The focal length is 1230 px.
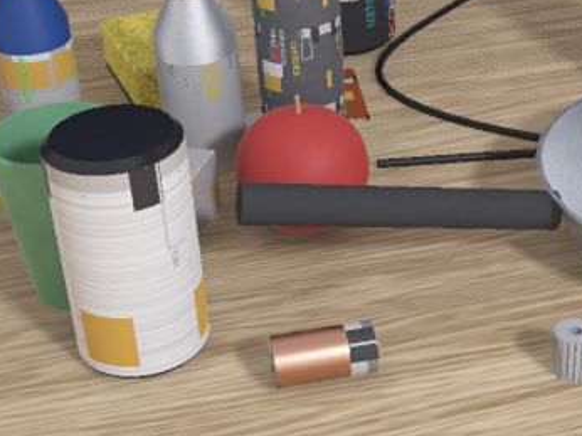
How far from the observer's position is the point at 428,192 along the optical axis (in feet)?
2.084

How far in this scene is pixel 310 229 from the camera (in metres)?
0.699

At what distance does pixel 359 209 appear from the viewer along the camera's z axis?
2.051 feet

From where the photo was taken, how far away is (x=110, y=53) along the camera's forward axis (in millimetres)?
908

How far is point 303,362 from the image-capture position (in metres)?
0.584

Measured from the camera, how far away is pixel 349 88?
0.880m

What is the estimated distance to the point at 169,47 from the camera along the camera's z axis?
2.434 ft

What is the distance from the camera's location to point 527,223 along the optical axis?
2.120ft

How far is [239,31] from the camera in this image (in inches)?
38.80
